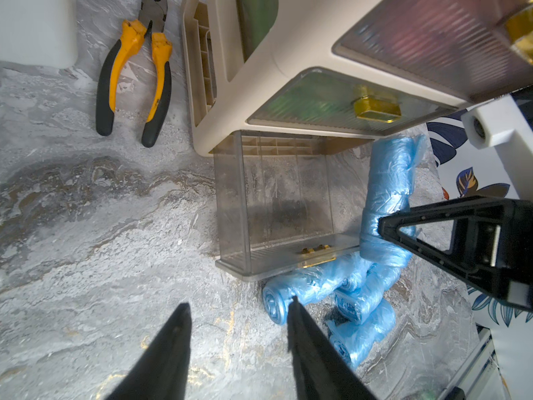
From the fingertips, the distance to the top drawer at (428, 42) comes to 5.6 in.
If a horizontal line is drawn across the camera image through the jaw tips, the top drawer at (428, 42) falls above it.
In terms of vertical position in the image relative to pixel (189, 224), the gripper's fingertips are further down.
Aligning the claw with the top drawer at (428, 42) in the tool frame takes 3.4 in to the right and 3.9 in up.
